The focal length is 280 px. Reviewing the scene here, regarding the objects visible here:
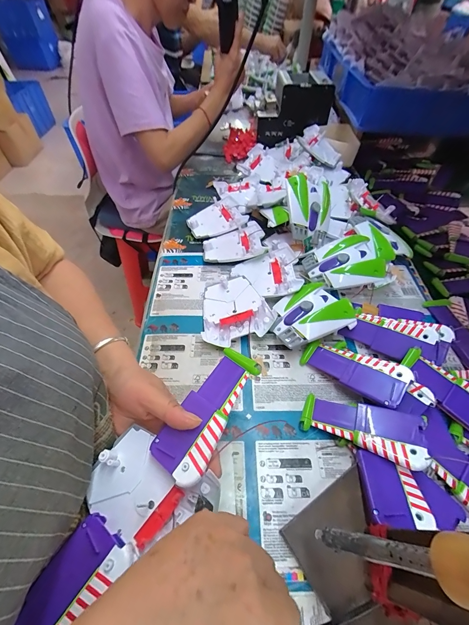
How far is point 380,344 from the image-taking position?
14.29 inches

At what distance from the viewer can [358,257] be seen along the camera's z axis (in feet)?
1.390

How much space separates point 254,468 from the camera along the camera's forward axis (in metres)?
0.291

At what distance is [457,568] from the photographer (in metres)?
0.102

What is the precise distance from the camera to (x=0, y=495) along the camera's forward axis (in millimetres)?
161

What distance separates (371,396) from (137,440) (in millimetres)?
250

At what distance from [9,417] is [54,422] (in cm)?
2.8

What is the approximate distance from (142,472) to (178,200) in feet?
1.703

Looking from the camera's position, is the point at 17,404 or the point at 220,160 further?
the point at 220,160

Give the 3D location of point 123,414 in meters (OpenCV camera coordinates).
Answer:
(-0.111, 0.102, 0.276)

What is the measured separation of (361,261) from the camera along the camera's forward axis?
1.386 feet

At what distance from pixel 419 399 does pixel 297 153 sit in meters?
0.610

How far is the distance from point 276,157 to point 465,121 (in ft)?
1.242

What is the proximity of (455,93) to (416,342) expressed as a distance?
1.801ft

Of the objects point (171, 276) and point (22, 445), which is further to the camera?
point (171, 276)

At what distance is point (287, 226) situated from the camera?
1.645 ft

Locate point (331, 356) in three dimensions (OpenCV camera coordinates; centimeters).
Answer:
(12.4, 5.6, 35.3)

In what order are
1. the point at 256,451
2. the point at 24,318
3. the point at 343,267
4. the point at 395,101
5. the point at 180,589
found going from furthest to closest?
the point at 395,101, the point at 343,267, the point at 256,451, the point at 24,318, the point at 180,589

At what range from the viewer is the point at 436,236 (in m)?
0.515

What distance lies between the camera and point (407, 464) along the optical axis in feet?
0.857

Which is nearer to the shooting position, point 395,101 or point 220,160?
point 395,101

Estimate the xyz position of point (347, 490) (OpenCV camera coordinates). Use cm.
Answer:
(11.0, 17.4, 26.9)

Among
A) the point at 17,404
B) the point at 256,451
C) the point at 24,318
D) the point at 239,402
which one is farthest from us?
the point at 239,402
